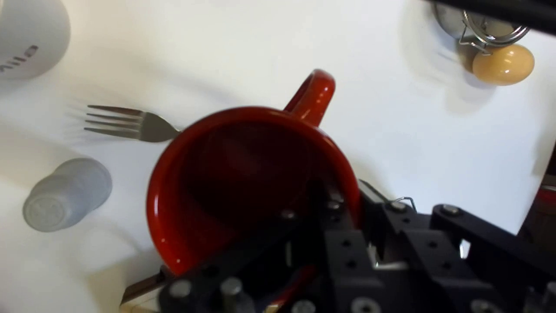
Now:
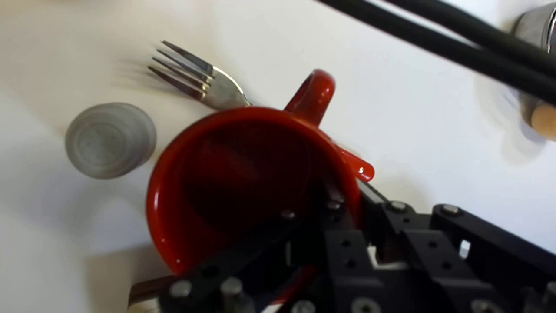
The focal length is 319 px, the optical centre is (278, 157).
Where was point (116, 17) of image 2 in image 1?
[49, 92]
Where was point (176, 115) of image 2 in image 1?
[121, 155]
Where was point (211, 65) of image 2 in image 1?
[137, 110]
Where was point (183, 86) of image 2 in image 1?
[119, 132]
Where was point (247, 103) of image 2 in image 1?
[178, 131]
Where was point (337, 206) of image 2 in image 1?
on the gripper
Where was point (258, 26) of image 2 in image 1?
[170, 62]
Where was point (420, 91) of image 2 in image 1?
[343, 73]
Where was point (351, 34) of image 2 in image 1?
[260, 42]
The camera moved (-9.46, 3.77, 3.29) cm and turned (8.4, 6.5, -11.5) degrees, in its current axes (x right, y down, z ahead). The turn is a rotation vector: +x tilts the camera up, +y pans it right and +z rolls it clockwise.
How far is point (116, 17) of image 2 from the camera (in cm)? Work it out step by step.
Match in image 1: (49, 92)
Lens distortion: small
Corrected for the turn = (49, 92) rotated by (-8.4, -6.5, 11.5) degrees = (12, 85)
Parallax in x = 12 - 116 = -104 px
Pixels from centre = 12 - 278 = -266 px
Depth = (focal length * move right - pixels from centre * move ahead) / parallax = (319 * (-9.46) - (-266) * 3.29) / (-104) = (-3017.74 - (-875.14)) / (-104) = -2142.6 / (-104) = 20.6 cm
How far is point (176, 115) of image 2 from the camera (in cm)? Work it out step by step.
Match in image 1: (121, 155)
Lens distortion: small
Corrected for the turn = (121, 155) rotated by (-8.4, -6.5, 11.5) degrees = (72, 166)
Parallax in x = 72 - 176 = -104 px
Pixels from centre = 72 - 278 = -206 px
Depth = (focal length * move right - pixels from centre * move ahead) / parallax = (319 * (-9.46) - (-206) * 3.29) / (-104) = (-3017.74 - (-677.74)) / (-104) = -2340 / (-104) = 22.5 cm
